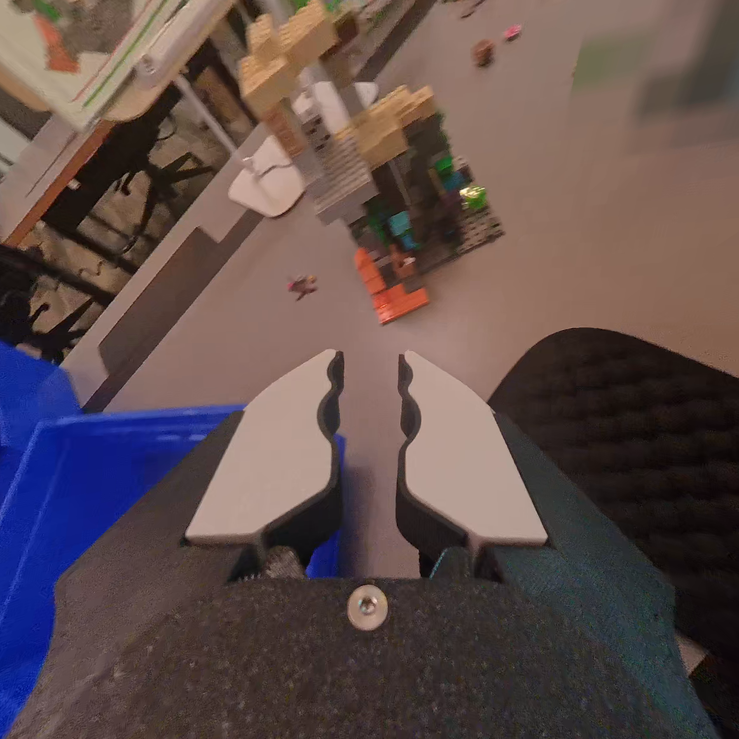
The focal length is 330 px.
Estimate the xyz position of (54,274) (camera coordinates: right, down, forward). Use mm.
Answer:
(-1481, -438, 1592)

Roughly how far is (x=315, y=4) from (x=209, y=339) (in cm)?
32.8

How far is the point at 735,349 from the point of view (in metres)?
0.193

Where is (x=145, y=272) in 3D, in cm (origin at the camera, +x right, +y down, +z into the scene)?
(-37.4, -15.9, 56.3)

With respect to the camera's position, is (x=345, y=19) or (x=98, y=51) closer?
(x=345, y=19)

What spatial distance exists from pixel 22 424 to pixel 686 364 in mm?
598

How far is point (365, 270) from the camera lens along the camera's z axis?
1.023 feet

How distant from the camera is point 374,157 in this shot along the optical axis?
25.8cm

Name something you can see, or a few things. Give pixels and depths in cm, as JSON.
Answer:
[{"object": "brick model", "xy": [389, 189], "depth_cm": 31.4}, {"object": "black quilted cushion", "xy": [646, 475], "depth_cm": 17.5}, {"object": "blue bin", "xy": [85, 475], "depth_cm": 33.6}]

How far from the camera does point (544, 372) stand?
217 millimetres

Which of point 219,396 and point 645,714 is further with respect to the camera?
point 219,396

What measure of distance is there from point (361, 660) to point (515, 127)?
1.377 ft

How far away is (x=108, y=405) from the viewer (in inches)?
18.37

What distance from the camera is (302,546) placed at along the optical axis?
69mm

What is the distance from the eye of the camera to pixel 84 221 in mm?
2619

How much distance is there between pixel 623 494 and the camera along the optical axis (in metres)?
0.176

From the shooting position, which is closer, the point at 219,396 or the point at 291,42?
the point at 291,42

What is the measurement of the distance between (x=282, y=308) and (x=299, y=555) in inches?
13.38
